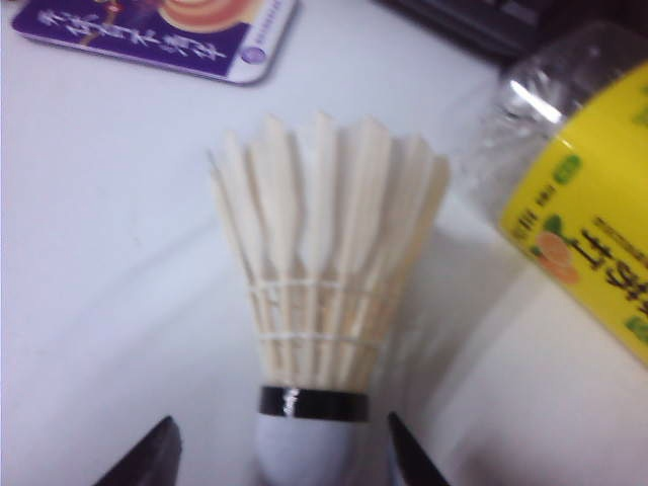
The yellow label is on the left or the right of the end effector?
Right
How far must you still advance to be level with the shuttlecock?
0.032 metres
How far ahead, along the approach direction, is the yellow label from the gripper fingers?
0.046 metres
To aim the TCP right at the shuttlecock, is that up or down in the image?
Up
From the jaws, how far left or right is the shuttlecock?
0.008 metres to the right
